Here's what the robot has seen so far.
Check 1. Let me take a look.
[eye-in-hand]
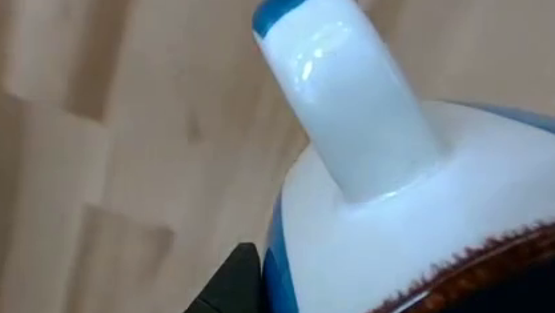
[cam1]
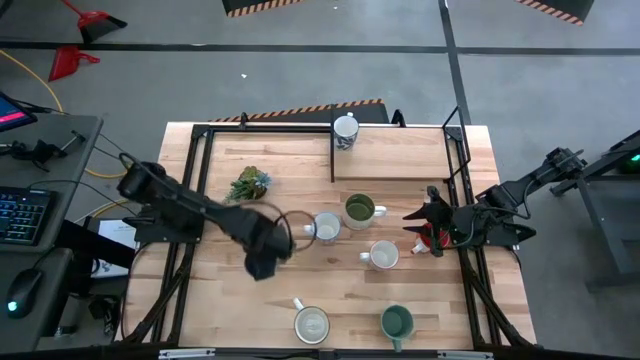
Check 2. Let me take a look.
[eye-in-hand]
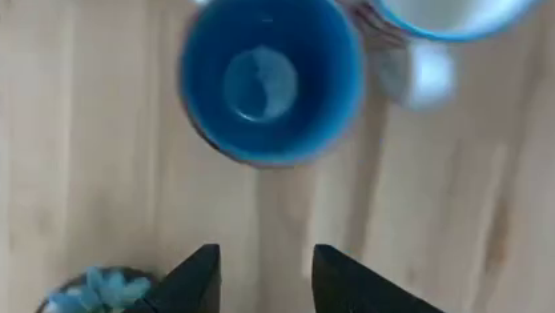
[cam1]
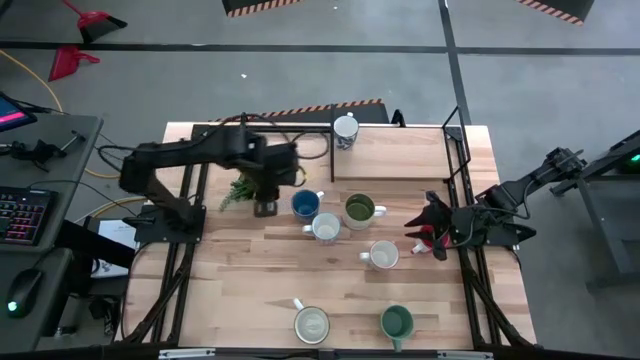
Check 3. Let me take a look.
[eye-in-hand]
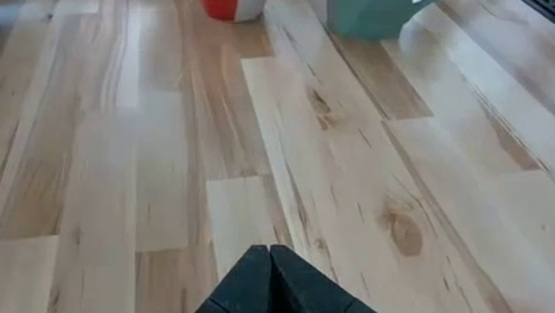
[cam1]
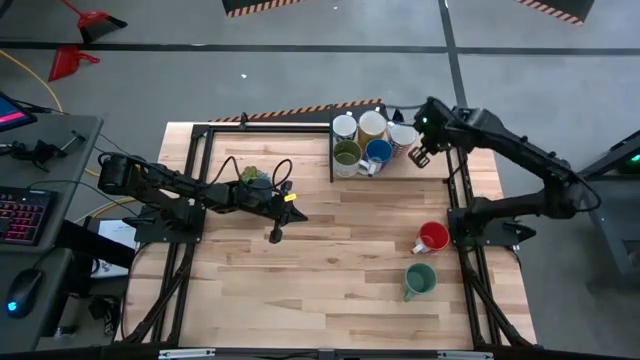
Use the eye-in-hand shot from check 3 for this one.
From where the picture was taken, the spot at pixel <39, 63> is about 36.4 cm away.
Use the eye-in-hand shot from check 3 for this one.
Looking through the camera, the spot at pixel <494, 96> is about 36.2 cm away.
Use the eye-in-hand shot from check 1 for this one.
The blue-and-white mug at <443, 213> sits 5.9 cm from the camera.
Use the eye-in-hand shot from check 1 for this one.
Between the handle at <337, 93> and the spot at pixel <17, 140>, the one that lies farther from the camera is the spot at pixel <17, 140>.
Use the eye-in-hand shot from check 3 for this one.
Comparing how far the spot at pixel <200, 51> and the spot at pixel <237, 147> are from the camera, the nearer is the spot at pixel <237, 147>.
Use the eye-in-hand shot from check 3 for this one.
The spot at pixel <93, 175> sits 26.9 cm from the camera.
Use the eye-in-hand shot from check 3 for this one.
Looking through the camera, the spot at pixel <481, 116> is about 34.0 cm away.
